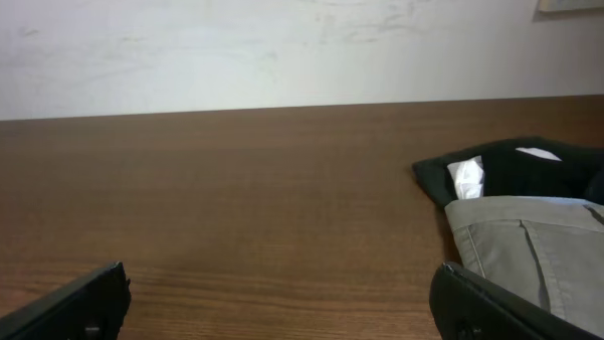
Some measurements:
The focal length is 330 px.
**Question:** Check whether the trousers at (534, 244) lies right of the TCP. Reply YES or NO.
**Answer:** YES

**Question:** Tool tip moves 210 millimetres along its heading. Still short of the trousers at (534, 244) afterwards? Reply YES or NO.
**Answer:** NO

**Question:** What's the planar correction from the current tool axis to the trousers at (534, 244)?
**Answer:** right by 204 millimetres; down by 100 millimetres

